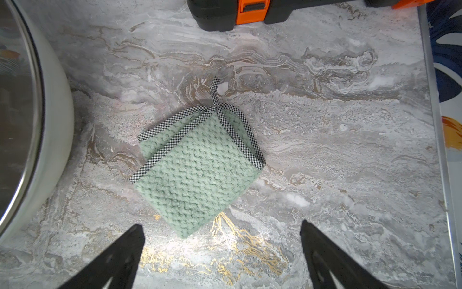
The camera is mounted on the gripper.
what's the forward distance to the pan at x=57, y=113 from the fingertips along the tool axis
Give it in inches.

3.7 in.

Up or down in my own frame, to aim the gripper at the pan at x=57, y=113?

Up.

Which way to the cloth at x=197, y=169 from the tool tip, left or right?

Left.

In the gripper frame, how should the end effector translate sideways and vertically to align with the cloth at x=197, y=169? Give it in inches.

1.4 in left, 1.4 in down.

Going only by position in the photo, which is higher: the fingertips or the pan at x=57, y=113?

The pan at x=57, y=113.

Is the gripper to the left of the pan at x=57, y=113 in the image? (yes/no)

No.

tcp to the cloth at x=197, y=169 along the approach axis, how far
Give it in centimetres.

10.8 cm.

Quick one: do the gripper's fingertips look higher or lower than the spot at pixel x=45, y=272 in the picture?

Higher.

